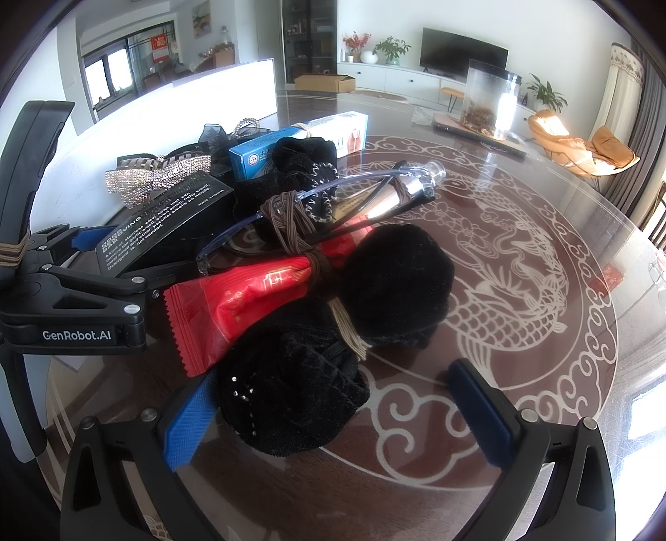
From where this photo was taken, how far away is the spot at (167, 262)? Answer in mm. 130 mm
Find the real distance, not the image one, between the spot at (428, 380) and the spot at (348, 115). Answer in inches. 9.4 in
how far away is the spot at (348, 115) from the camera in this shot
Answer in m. 0.213 m
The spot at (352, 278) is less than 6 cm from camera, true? no
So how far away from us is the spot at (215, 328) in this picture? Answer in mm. 93 mm
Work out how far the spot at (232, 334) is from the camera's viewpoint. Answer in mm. 94 mm
